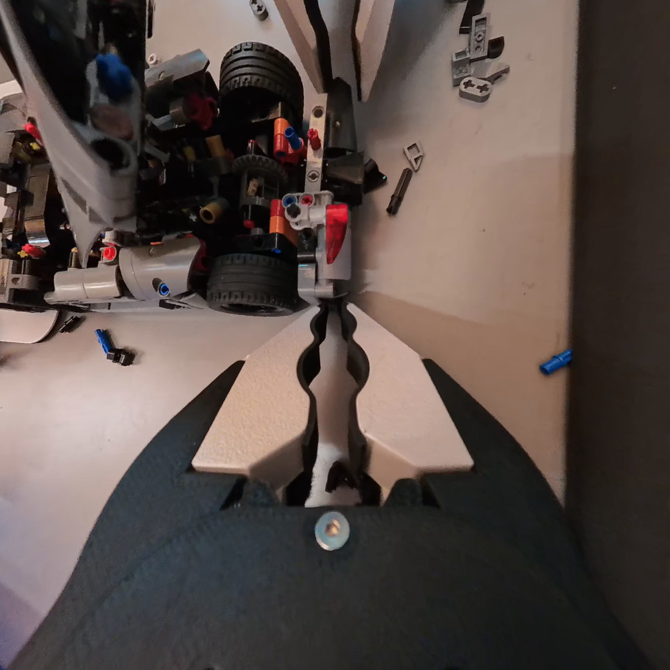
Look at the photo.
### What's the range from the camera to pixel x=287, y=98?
I'd say 13.7 cm.

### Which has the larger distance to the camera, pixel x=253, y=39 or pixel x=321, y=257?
Farther: pixel x=253, y=39

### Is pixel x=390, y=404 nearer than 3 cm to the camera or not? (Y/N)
N

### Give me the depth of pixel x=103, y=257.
I'd estimate 13.5 cm.

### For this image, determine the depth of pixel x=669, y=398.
Approximately 9.8 cm.

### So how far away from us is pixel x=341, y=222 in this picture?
Looks like 10.6 cm.

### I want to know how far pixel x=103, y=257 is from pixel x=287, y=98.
It's about 11.8 cm.

